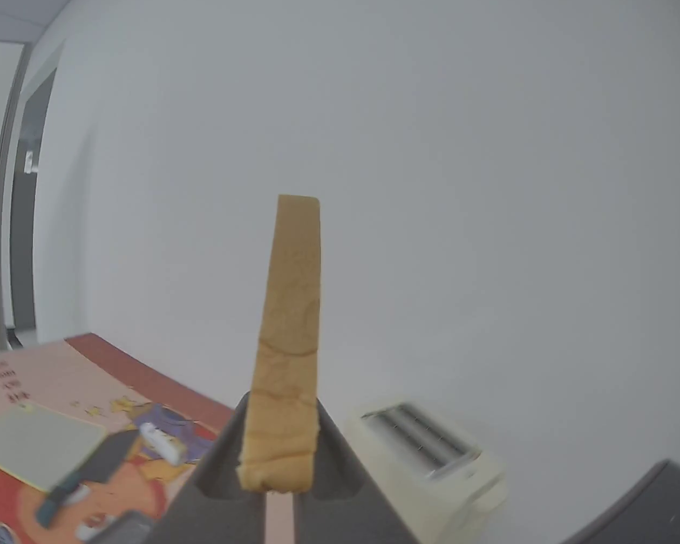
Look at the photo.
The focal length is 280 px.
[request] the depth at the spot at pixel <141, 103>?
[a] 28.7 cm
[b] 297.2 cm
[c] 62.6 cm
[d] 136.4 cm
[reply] c
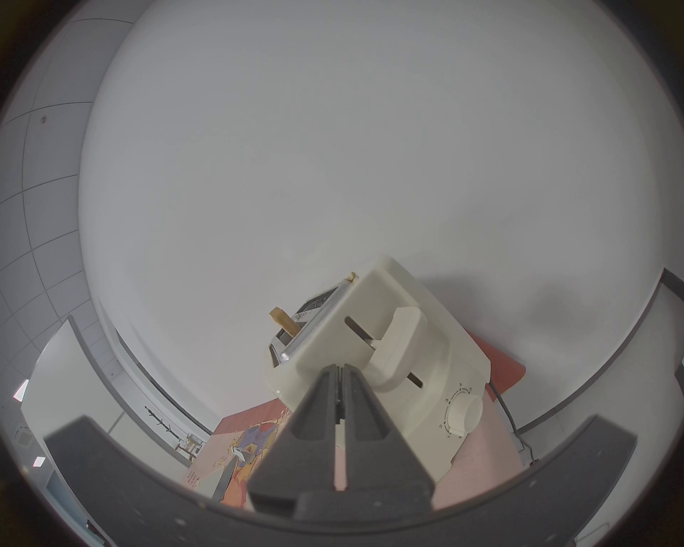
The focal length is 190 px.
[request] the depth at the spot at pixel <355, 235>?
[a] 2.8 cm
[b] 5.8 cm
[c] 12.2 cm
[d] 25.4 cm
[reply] d
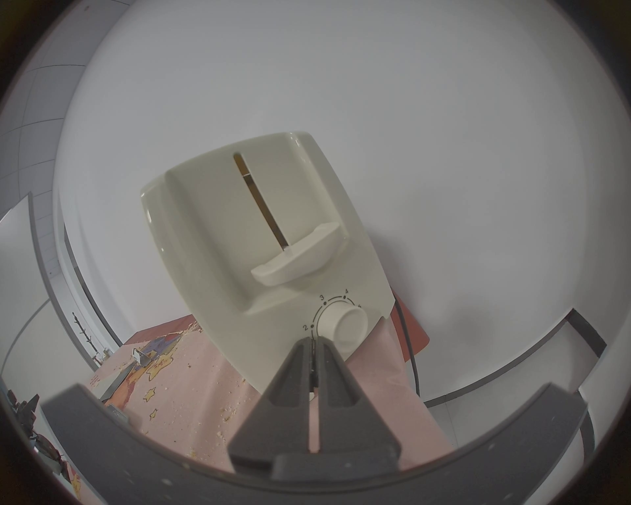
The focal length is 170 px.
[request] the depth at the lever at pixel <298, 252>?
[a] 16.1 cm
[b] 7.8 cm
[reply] b
